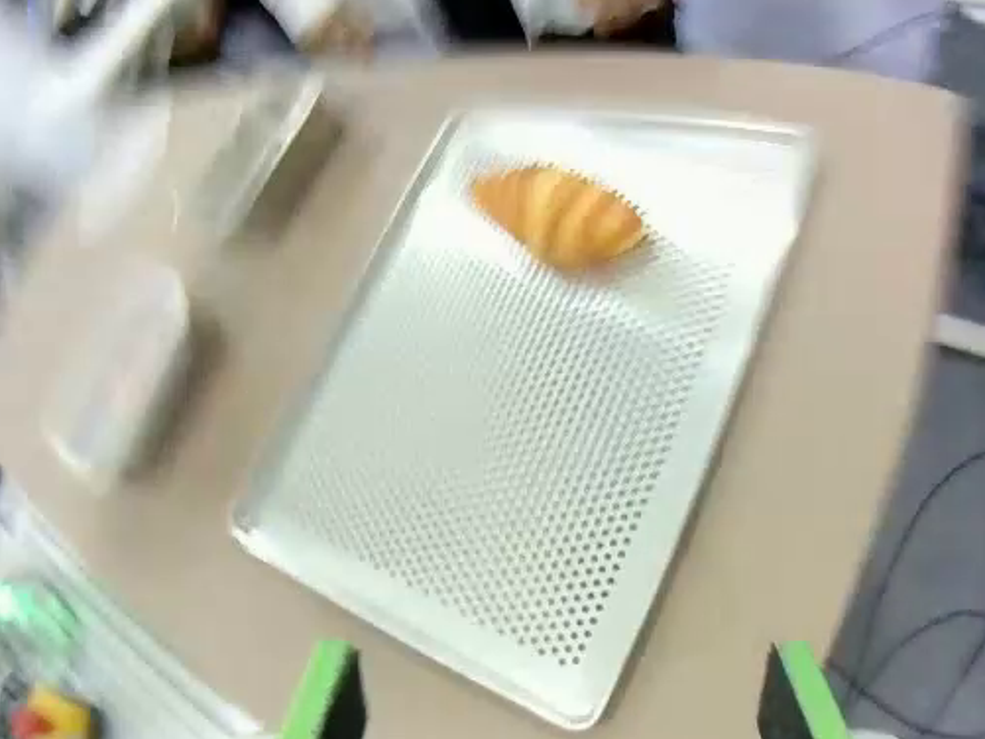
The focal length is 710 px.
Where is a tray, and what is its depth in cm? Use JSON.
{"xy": [525, 476], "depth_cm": 43.5}
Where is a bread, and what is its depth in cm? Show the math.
Location: (557, 213)
Endpoints: (535, 258), (577, 174)
Apparent size = √((577 − 535)² + (258 − 174)²) = 94 px
Physical size ≈ 6.3 cm
Distance = focal length × physical size ÷ apparent size = 710 × 6.3 ÷ 94 = 47.6 cm
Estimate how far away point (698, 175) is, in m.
0.463
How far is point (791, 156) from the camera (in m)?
0.442
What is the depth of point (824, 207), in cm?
42.3
